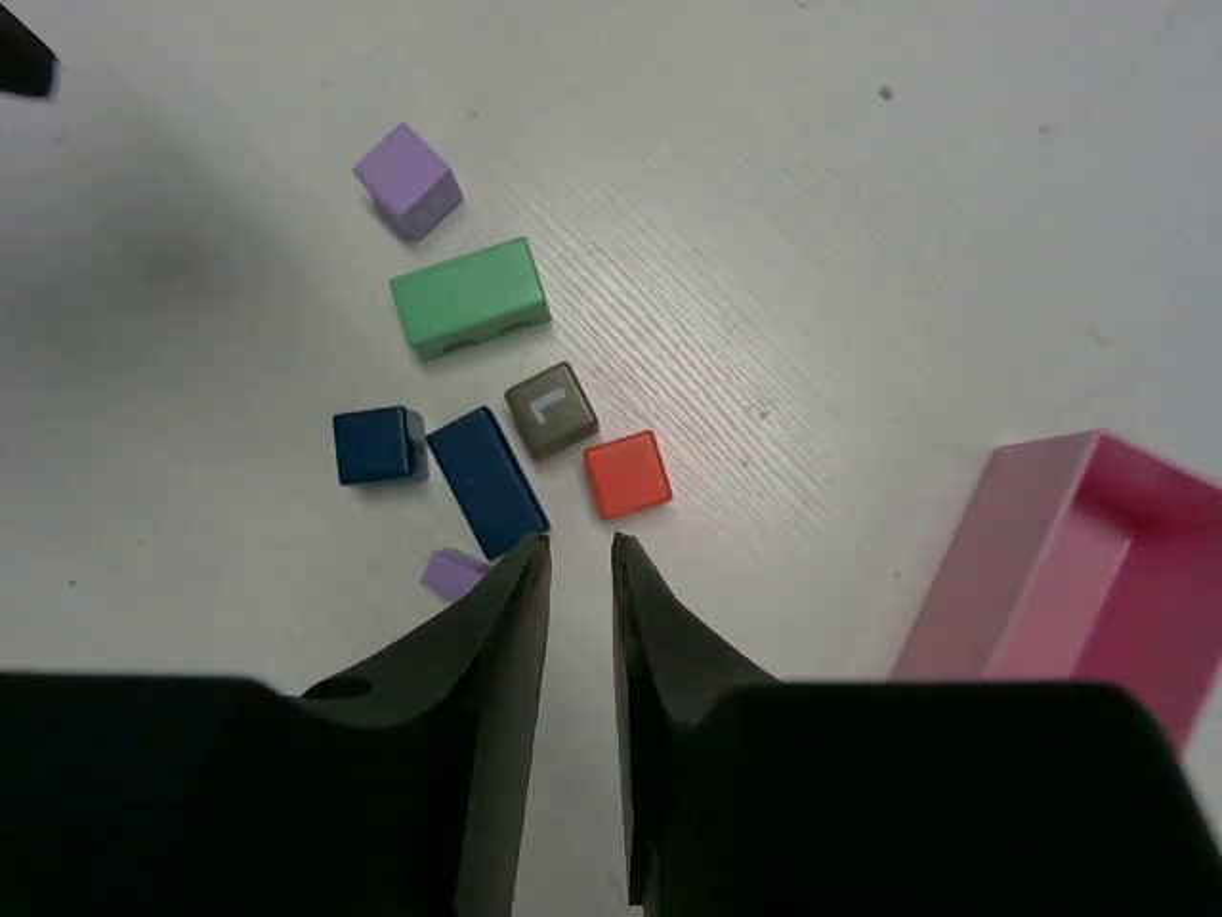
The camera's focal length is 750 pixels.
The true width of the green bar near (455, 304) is 4cm.
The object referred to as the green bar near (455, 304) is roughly 6cm long.
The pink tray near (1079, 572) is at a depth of 32cm.
